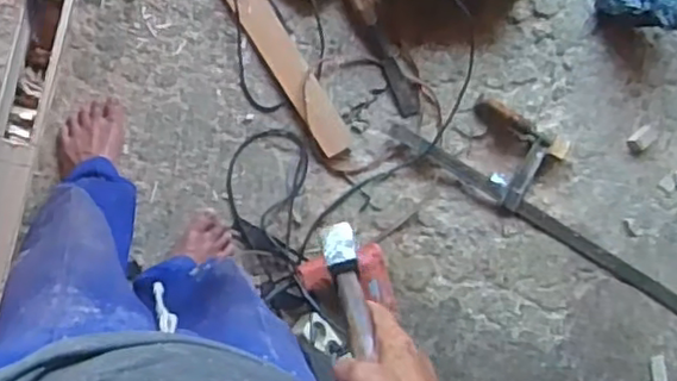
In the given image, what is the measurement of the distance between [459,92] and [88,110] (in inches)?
26.01

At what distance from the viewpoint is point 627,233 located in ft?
4.93

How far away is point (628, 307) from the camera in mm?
1537

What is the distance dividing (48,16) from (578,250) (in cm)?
121.3

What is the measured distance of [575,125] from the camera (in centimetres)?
145.6

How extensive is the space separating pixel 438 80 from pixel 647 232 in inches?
20.42

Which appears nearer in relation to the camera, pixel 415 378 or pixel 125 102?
pixel 415 378

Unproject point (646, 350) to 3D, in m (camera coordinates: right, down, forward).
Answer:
(0.596, 0.308, 1.558)

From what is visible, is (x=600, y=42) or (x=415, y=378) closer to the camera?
(x=415, y=378)

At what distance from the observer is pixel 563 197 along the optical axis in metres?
1.46

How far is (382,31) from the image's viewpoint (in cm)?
131.5

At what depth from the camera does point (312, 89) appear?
4.252 ft

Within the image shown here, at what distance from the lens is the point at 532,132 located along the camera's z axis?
1.42 m

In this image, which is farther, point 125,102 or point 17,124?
point 125,102

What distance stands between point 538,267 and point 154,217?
0.73 meters

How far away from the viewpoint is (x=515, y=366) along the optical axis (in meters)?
1.47

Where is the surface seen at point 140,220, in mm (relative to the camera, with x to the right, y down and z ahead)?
(-349, 52, 1259)

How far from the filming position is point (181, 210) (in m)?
1.27

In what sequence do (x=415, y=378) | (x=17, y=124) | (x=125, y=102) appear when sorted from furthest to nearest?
(x=125, y=102) → (x=415, y=378) → (x=17, y=124)

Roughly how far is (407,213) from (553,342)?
0.39m

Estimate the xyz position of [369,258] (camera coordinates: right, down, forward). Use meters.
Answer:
(0.049, 0.117, 1.317)

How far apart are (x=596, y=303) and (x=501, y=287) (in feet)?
0.65

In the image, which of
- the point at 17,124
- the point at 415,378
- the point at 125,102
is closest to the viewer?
the point at 17,124
